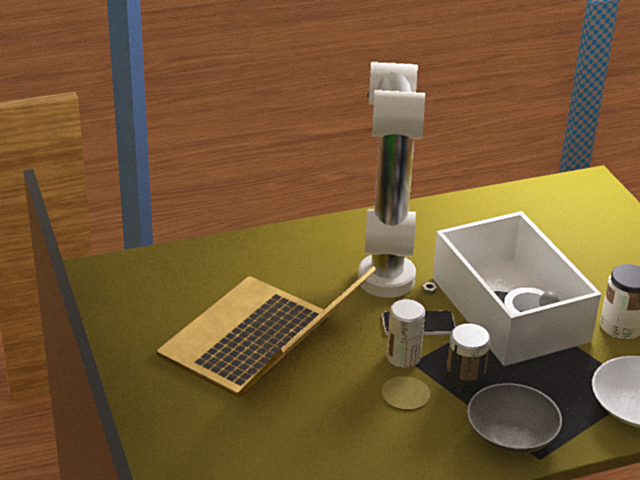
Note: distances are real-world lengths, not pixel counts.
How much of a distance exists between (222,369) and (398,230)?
1.488 ft

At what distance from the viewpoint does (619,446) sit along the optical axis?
7.720 ft

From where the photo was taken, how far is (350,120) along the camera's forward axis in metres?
5.103

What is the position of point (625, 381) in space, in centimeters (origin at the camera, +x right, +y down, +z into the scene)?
(58.0, 26.9, 248.2)

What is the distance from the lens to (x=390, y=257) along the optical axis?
264.9 cm

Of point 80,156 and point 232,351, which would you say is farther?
point 80,156

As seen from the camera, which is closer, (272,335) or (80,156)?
(272,335)

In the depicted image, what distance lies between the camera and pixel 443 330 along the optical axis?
2.591m

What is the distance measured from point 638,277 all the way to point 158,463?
0.993 m

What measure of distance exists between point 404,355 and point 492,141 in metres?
2.642

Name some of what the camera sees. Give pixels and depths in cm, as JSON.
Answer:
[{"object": "laptop", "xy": [246, 334], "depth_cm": 255.5}, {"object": "bowl", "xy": [514, 418], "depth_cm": 239.7}]

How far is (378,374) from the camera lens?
249.1 centimetres

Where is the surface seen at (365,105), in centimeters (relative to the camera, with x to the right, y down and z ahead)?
(18.1, -53.5, 520.2)

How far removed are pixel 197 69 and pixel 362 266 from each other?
2859mm

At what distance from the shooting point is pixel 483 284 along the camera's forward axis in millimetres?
2532

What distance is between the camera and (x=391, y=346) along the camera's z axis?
248.8 centimetres

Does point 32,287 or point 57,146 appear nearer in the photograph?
point 57,146

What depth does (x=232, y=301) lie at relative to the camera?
2.639m
